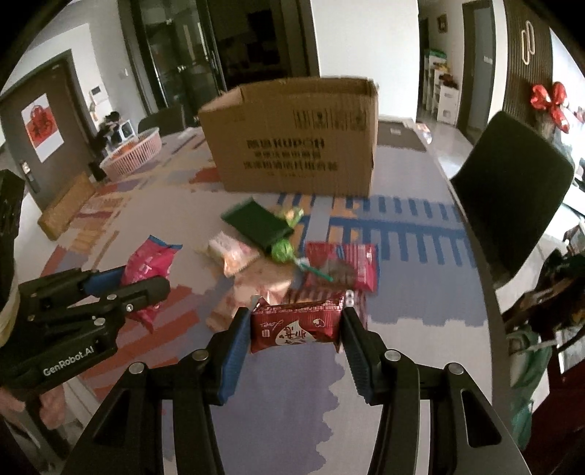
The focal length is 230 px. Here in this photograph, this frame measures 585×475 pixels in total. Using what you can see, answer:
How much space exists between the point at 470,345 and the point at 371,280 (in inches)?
5.08

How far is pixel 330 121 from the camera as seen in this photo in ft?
0.727

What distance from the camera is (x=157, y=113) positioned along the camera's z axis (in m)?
0.764

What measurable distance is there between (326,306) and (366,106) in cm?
21.0

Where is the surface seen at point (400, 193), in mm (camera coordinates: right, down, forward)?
(158, -88, 307)

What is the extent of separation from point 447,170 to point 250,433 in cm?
223.3

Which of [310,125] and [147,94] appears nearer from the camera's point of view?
[310,125]

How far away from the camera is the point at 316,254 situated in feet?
0.775

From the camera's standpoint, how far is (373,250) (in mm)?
232

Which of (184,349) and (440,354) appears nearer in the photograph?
(440,354)

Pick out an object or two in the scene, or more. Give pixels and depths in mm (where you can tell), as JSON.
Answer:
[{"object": "dark red snack packet", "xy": [296, 325], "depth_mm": 105}, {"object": "dark chair", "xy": [512, 190]}, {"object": "flat tan box", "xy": [66, 205]}, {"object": "dark green packet", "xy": [256, 223], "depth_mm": 274}]

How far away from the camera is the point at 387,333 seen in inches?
7.31

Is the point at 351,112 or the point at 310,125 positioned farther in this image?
the point at 310,125

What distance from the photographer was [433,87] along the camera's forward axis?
7.501 feet

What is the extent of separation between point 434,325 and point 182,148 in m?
0.739

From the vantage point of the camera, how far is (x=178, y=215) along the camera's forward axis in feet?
1.130

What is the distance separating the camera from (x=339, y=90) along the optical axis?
29.6cm

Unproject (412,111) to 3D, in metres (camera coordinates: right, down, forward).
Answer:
(0.722, -0.871, 1.062)
